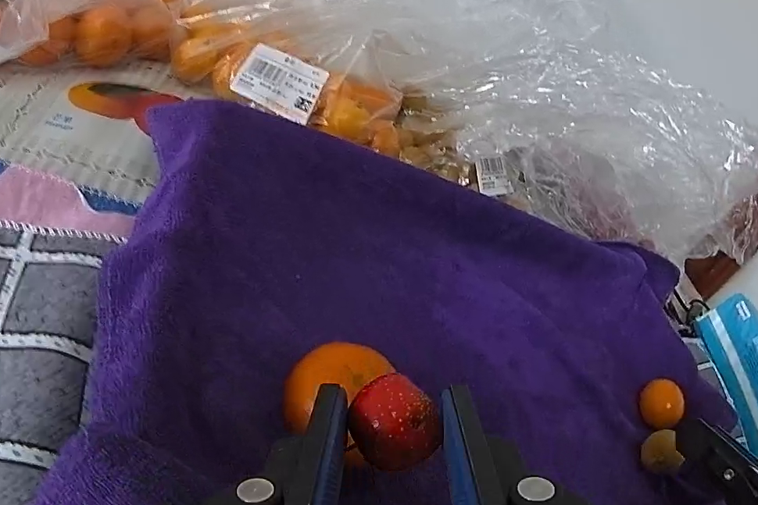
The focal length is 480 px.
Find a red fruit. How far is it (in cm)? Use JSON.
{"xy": [394, 419], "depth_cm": 11.3}
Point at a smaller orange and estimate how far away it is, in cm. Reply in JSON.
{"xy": [659, 398], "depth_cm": 26.4}
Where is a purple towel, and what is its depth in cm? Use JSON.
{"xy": [277, 240], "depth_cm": 20.8}
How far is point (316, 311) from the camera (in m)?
0.199
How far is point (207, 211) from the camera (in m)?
0.168
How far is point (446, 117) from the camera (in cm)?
31.5
